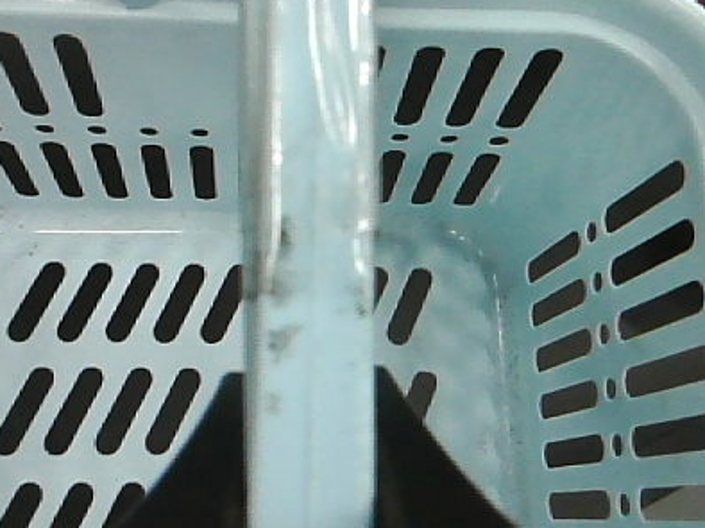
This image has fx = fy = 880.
Q: Would you say the point at (657, 462) is behind the point at (453, 247), depth-wise, from the camera's view?
A: No
Q: For the log: distance between the point at (453, 247) and the point at (417, 335)? Spell it out.
A: Four centimetres
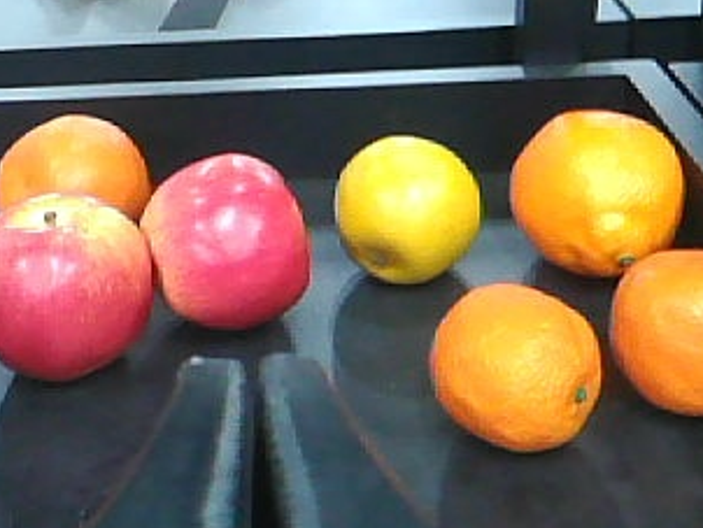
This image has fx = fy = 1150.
Q: Would you say the point at (166, 254) is behind the point at (138, 501), depth-wise, from the camera's view?
A: Yes
Q: For the log: distance between the point at (240, 482) and the point at (166, 254)? Spell it out.
A: Fifty-one centimetres
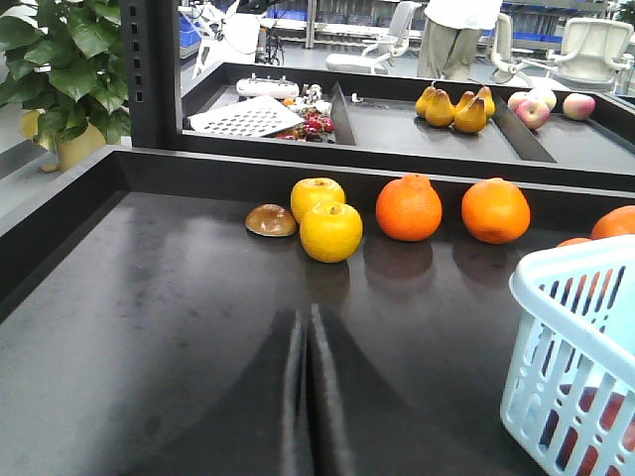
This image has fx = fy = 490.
Q: Would you say the point at (562, 233) is behind the point at (17, 335), depth-wise, from the camera's view?
A: Yes
Q: For the log: distance between the point at (97, 302) and the point at (554, 90)? Spell it out.
A: One hundred forty-seven centimetres
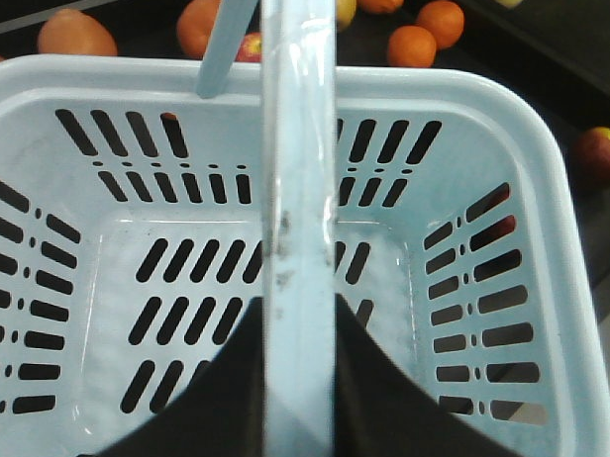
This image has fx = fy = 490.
Q: Would you say the point at (444, 124) is behind the point at (406, 66), depth-wise, from the camera's view?
A: No
Q: For the log: distance between the point at (235, 205) and the point at (334, 329)? Spell it out.
A: Twenty-six centimetres
